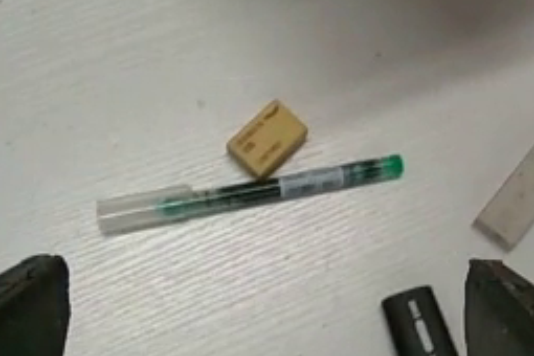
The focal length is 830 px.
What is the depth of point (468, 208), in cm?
38.7
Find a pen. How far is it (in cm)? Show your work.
Position in the image: (170, 206)
Edges: (97, 219), (401, 161)
Size in the image = √((401 - 97)² + (219 - 161)²) = 309 px
Actual size ≈ 14.2 cm
Distance = focal length · actual size / size in the image = 830 · 14.2 / 309 = 38.1 cm
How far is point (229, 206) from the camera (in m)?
0.378
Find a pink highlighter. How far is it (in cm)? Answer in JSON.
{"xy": [426, 354], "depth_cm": 35.4}
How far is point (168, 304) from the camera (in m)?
0.367
